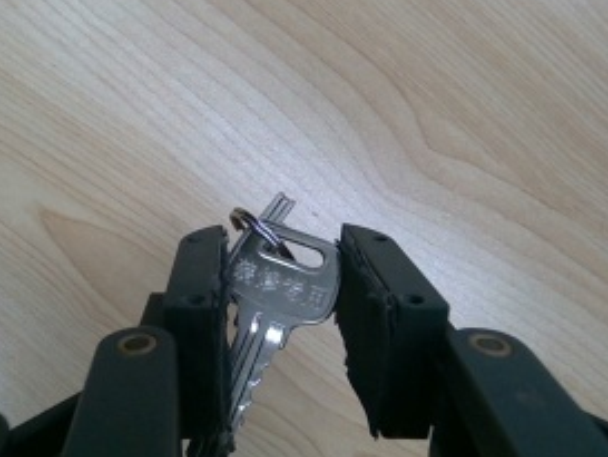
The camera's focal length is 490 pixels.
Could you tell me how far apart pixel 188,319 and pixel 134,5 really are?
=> 16.5 centimetres
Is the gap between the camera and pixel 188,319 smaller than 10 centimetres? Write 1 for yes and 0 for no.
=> 1
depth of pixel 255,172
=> 19.4 centimetres
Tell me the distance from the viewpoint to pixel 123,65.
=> 18.8 centimetres
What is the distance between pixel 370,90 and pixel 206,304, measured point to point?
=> 15.6 centimetres
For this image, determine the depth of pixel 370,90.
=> 20.8 centimetres
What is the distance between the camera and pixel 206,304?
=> 7.5 centimetres
